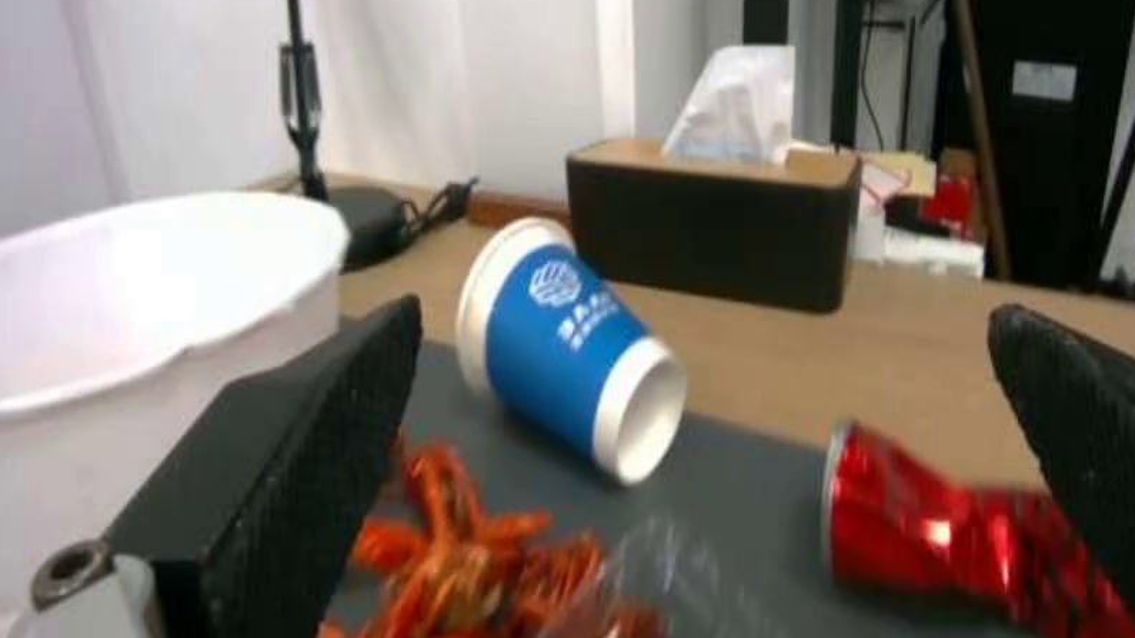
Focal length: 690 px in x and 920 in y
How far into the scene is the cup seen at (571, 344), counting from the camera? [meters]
0.360 m

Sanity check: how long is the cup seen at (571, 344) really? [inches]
5.2 in

